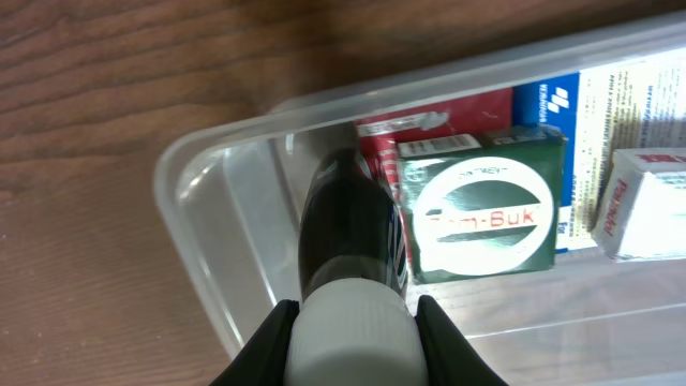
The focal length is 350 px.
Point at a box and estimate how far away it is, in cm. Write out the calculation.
Position in the image: (639, 232)
Edge pixels: (639, 149), (639, 258)
Span in pixels = 258 − 149 = 109 px
Actual span ≈ 5.2 cm
Depth = focal length × actual span ÷ span in pixels = 350 × 5.2 ÷ 109 = 16.7 cm
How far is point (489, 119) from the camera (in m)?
0.154
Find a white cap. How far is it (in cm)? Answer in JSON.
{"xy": [356, 343], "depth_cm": 6.8}
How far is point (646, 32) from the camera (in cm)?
16.6
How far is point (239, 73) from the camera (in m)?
0.181
